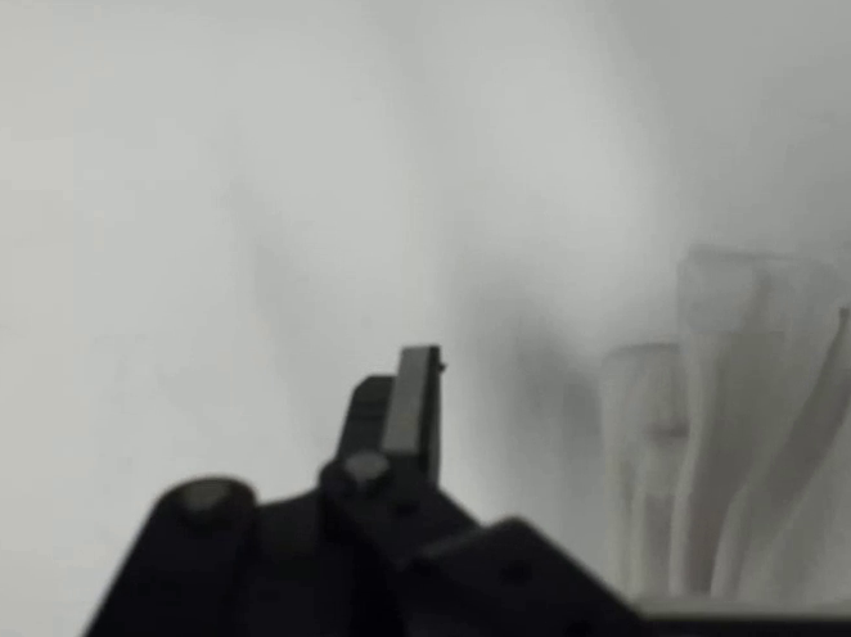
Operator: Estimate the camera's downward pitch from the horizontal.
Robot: 72 deg.
